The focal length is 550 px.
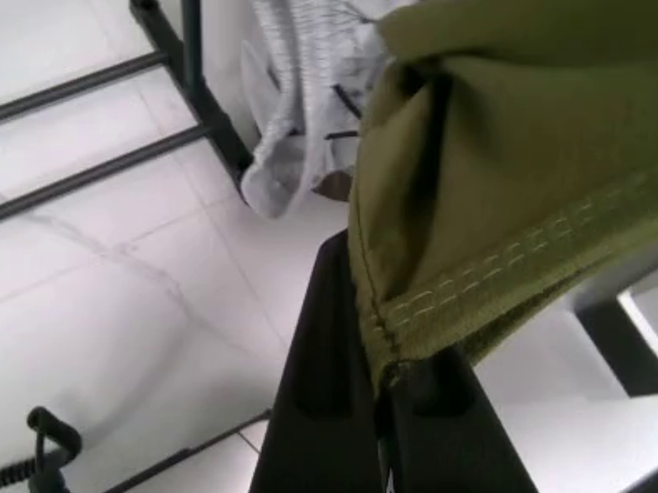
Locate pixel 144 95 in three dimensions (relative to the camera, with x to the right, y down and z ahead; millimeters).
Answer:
(-277, -226, 803)

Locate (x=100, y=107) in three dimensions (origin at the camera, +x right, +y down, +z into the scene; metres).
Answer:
(-0.335, -0.204, 0.784)

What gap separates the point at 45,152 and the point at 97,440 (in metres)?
0.402

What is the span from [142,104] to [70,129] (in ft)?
0.355

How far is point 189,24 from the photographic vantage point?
677 millimetres

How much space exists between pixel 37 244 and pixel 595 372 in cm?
81.5

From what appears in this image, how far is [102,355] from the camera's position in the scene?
26.51 inches

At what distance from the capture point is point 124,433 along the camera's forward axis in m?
0.649

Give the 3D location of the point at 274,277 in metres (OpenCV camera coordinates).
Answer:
(-0.077, 0.044, 0.756)

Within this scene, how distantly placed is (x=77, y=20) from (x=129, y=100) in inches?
6.48

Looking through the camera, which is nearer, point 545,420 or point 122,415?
point 122,415

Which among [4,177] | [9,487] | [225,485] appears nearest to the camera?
[225,485]

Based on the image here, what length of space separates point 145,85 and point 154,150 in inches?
4.52

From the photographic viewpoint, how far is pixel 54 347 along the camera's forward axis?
664 mm

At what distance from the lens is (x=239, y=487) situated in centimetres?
42.8

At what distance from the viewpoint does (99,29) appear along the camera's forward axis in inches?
32.67

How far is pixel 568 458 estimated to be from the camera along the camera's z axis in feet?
2.477

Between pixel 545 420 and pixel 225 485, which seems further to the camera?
pixel 545 420

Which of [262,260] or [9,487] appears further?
[262,260]

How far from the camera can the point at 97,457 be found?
0.634 m

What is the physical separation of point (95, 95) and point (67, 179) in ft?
0.465

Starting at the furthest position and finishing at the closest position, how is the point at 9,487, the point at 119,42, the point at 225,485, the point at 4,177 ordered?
the point at 119,42 > the point at 4,177 > the point at 9,487 > the point at 225,485

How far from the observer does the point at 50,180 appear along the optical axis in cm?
73.4
